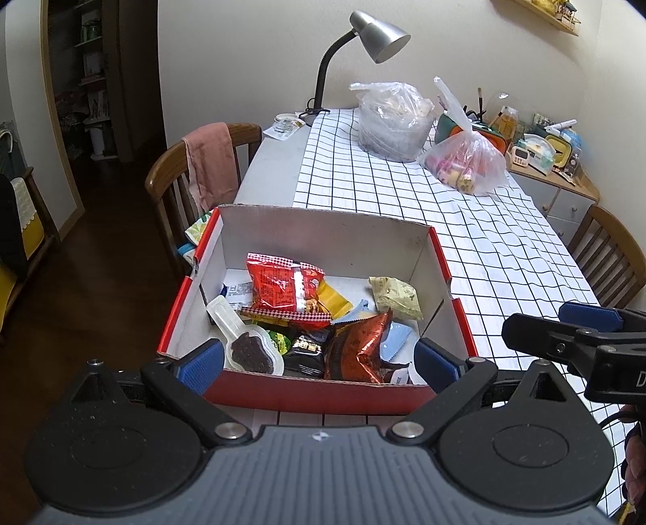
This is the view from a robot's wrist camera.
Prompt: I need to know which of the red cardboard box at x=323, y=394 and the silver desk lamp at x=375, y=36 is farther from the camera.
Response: The silver desk lamp.

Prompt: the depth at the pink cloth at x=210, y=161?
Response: 76.1 cm.

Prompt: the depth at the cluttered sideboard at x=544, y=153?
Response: 83.3 cm.

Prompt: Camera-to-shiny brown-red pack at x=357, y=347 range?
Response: 28.0 cm.

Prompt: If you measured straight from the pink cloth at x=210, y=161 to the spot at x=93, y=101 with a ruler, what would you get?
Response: 261.1 cm.

